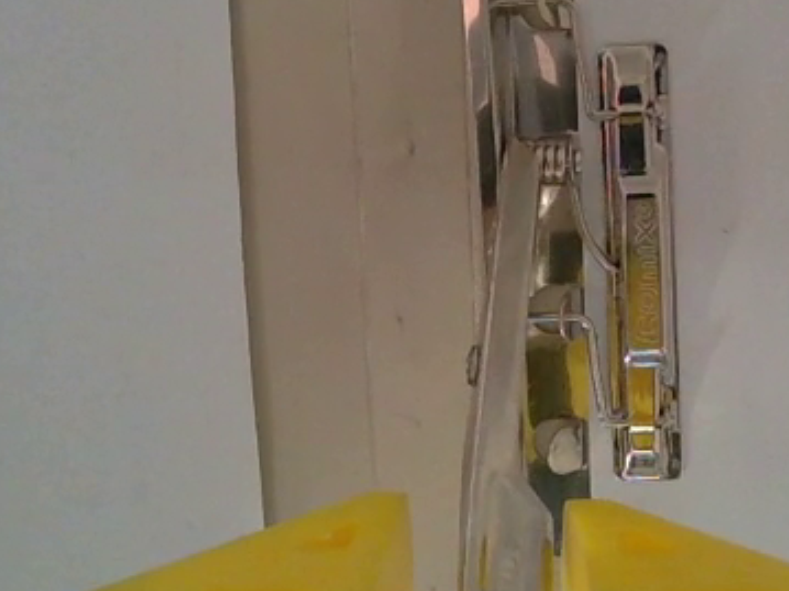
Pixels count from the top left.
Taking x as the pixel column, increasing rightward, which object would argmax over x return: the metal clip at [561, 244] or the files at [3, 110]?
the metal clip

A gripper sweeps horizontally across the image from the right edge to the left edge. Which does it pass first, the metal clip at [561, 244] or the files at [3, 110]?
the metal clip

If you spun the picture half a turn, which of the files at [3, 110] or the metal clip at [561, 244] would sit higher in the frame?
the metal clip

